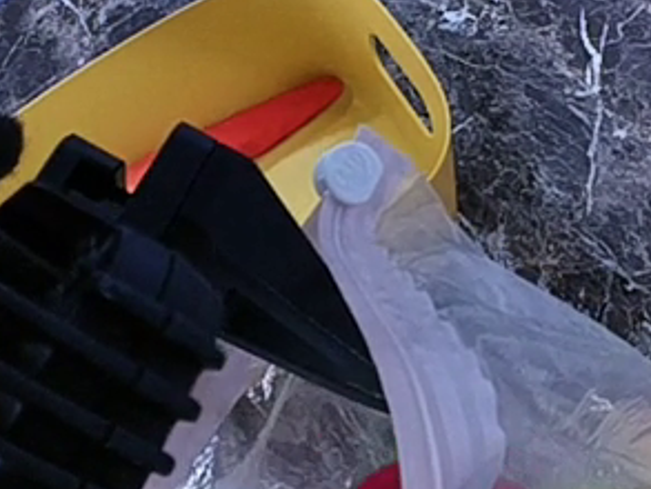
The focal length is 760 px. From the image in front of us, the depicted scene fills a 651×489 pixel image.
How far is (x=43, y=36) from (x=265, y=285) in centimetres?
63.3

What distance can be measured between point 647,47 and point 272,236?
0.422 meters

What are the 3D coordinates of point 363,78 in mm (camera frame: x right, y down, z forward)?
(25, -113, 512)

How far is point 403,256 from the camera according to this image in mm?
179

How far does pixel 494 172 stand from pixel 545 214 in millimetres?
46

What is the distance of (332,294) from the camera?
0.161 metres

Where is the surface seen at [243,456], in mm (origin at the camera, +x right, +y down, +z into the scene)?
(-50, 126, 440)

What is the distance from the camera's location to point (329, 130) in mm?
524

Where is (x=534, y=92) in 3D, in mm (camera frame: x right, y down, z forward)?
(141, -103, 495)

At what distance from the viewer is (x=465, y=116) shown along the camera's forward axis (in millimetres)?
503

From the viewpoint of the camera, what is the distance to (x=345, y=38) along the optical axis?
0.488 m

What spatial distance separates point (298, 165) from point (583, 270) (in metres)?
0.203

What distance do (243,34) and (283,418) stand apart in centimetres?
24.7

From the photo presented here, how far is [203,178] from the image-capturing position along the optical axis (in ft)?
0.522

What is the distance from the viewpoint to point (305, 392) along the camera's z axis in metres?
0.447

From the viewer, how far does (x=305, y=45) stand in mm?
506

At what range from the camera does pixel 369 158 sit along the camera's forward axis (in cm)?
18.9

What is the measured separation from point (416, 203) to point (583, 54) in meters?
0.361
